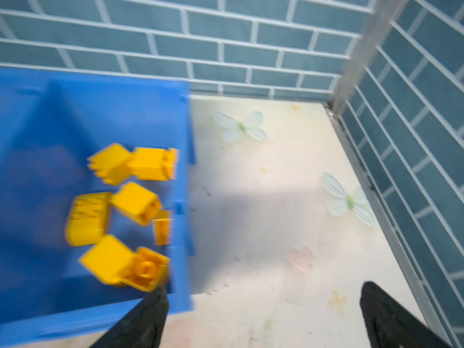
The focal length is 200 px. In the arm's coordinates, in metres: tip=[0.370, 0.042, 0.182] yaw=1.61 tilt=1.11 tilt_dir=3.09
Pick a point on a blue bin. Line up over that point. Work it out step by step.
Blue bin: at (51, 117)
Where the gripper would land: (236, 317)
Gap right in the image ≈ -0.218 m
Gap up in the image ≈ 0.159 m
Image right, in the arm's axes = (cos(yaw), sin(yaw)) = (cos(1.61), sin(1.61)) = (-0.039, 0.999)
Image up, in the arm's axes = (-sin(yaw), cos(yaw)) = (-0.999, -0.039)
Move = gap right * image right + gap up * image up = -0.218 * (-0.039, 0.999) + 0.159 * (-0.999, -0.039) = (-0.150, -0.224) m
Target = tip + move = (0.370, 0.042) + (-0.150, -0.224) = (0.220, -0.182) m
Distance to move = sqrt((-0.150)^2 + (-0.224)^2) = 0.270 m
Lined up before moving (within 0.02 m)? 0.270 >= 0.02, so no
